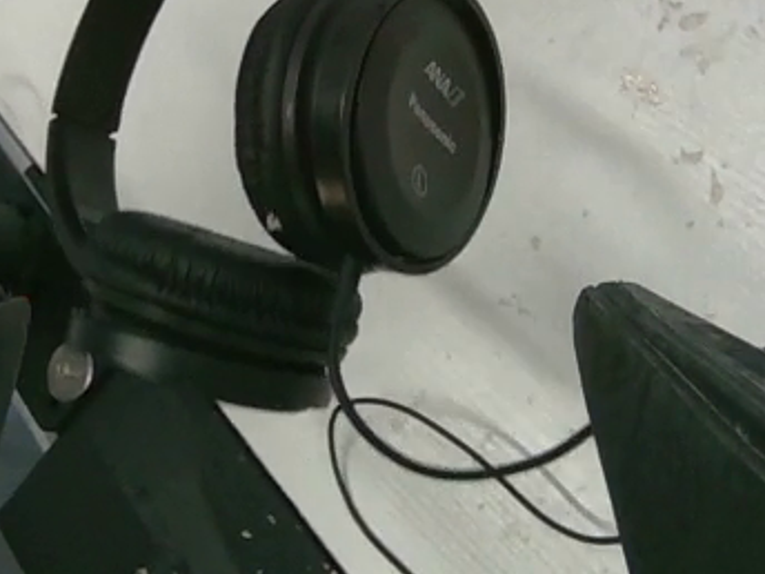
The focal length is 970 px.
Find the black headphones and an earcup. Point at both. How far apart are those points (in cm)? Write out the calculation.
Black headphones: pixel (370, 83), depth ≈ 19.9 cm
Earcup: pixel (239, 301), depth ≈ 21.6 cm
Offset in the image plane ≈ 5.5 cm
Depth offset = 21.6 - 19.9 = 1.7 cm
Distance = √(offset in the image plane² + depth offset²) = √(5.5² + 1.7²) = 5.8 cm
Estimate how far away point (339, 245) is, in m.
0.21
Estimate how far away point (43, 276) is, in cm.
51.1
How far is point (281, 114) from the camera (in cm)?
20.2
